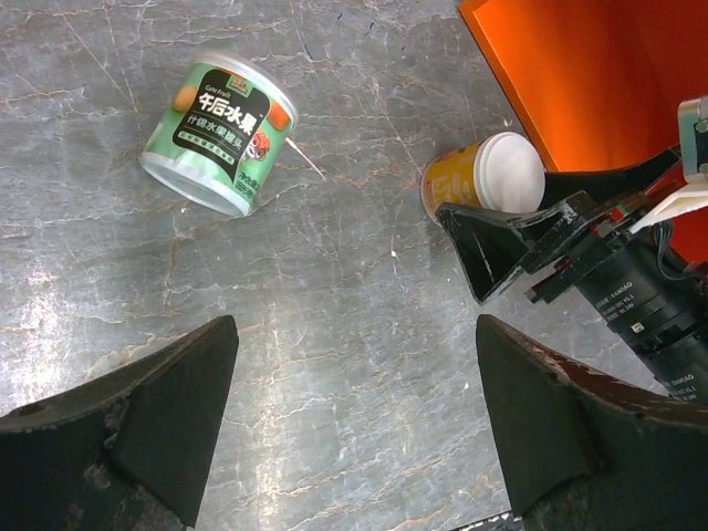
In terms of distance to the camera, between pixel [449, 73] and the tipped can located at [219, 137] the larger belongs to pixel [449, 73].
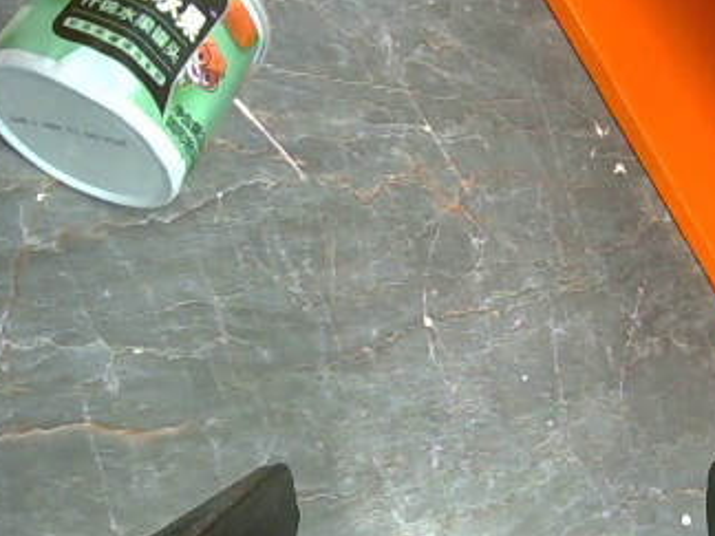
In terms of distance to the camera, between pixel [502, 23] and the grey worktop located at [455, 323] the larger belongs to pixel [502, 23].
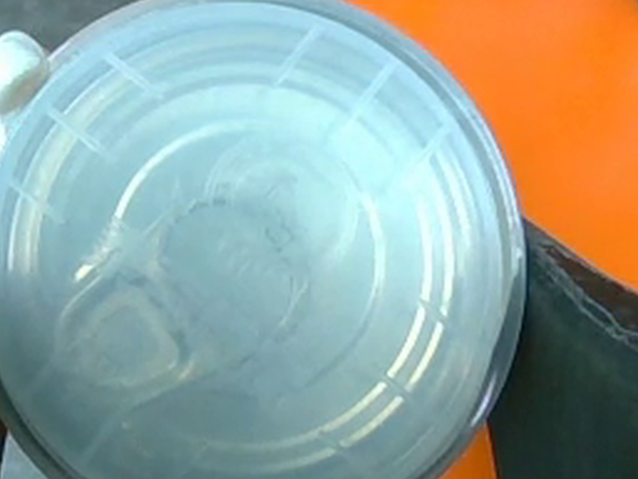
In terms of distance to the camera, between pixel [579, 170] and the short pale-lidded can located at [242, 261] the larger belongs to pixel [579, 170].
